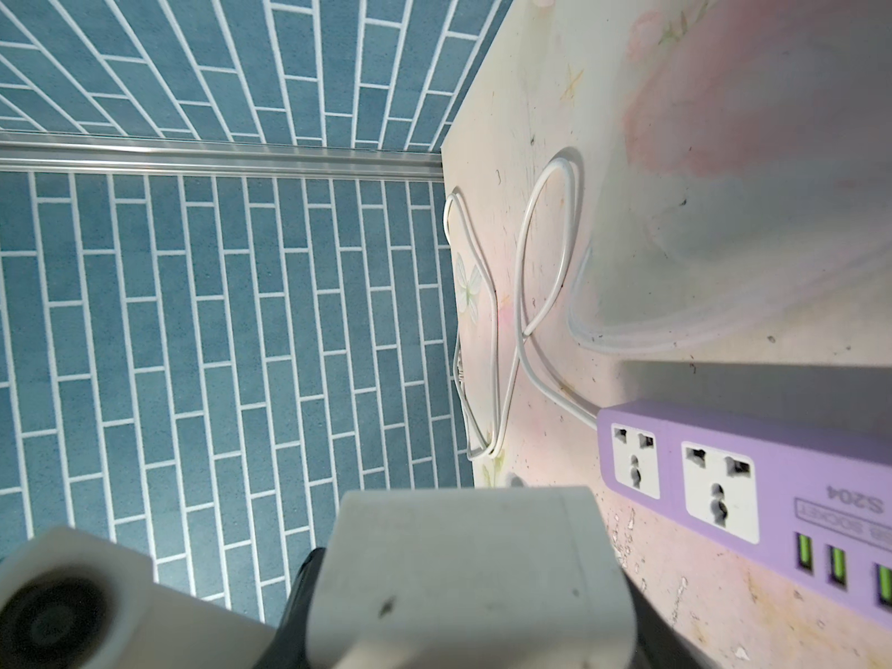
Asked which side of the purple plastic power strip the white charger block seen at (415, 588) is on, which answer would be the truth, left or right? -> left
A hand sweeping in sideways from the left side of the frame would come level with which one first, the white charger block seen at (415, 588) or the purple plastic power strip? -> the white charger block
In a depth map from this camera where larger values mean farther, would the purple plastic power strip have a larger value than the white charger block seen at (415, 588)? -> yes
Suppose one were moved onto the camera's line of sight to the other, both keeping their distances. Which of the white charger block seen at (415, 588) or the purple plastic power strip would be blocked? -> the purple plastic power strip
